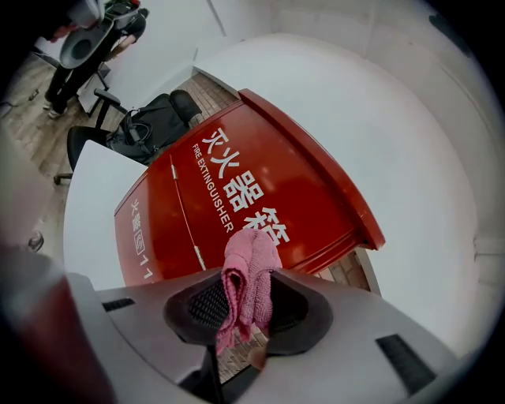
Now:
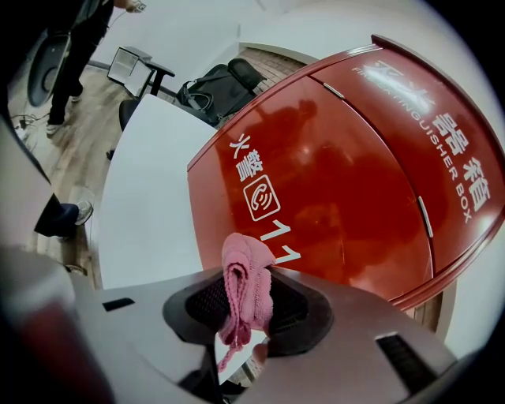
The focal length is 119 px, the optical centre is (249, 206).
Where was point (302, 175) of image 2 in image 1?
[152, 233]
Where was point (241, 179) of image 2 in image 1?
[135, 231]
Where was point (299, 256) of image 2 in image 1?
[154, 273]
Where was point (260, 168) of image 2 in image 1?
[141, 226]
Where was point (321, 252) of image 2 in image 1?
[160, 272]
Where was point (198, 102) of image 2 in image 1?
[138, 132]
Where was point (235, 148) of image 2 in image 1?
[133, 209]
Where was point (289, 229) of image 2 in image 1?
[149, 260]
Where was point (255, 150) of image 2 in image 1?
[140, 213]
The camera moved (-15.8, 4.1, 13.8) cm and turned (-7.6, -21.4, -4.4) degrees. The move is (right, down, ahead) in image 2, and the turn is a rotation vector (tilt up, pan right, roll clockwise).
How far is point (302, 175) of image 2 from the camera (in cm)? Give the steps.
In image 1: (152, 233)
Lens distortion: too large to triangulate
Estimated depth ~ 11.1 cm
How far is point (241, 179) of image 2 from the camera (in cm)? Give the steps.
In image 1: (135, 231)
Lens distortion: too large to triangulate
Estimated depth ~ 15.5 cm
